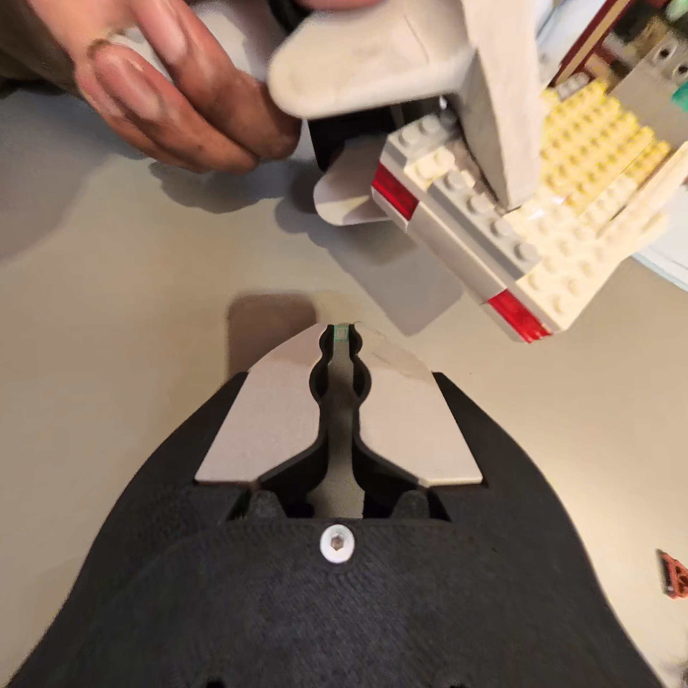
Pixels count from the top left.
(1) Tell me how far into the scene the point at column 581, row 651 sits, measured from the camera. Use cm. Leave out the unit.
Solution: 3.9
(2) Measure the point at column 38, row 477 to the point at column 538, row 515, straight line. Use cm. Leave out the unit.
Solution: 20.4
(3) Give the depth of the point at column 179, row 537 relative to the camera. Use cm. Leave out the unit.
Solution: 5.4
